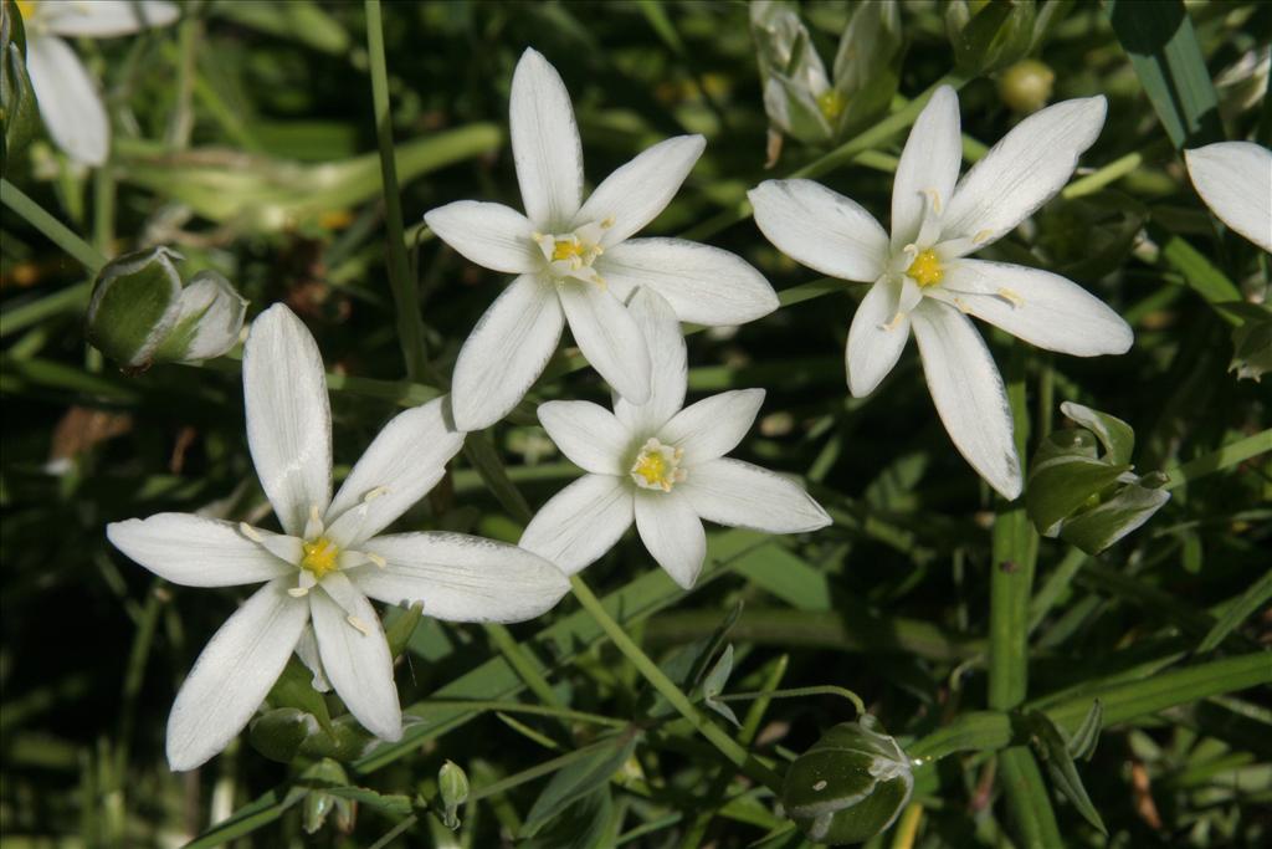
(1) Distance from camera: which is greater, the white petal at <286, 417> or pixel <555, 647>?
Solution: pixel <555, 647>
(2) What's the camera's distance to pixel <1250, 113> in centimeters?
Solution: 19.5 centimetres
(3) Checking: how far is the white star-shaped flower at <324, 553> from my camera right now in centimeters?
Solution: 16.7 centimetres
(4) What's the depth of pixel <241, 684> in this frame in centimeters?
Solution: 16.0 centimetres
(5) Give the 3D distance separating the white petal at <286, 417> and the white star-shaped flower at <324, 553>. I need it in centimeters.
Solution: 1.3 centimetres
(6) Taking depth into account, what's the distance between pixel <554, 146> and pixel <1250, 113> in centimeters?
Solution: 7.7 centimetres
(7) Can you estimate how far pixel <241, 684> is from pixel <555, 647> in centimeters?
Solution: 3.8 centimetres
